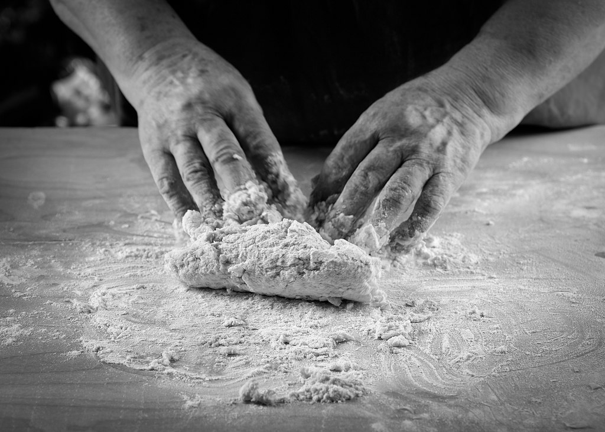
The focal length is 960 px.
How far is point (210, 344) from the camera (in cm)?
81.2
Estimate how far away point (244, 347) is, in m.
0.81
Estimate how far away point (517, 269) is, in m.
0.94
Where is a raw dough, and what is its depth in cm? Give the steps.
Position in the image: (272, 255)
Opposite edges: (182, 227), (379, 278)
Size in the image = √((379 − 182)² + (278 − 227)²) = 203 px
Physical size ≈ 18.5 cm
Depth = focal length × physical size ÷ size in the image = 960 × 18.5 ÷ 203 = 87.5 cm
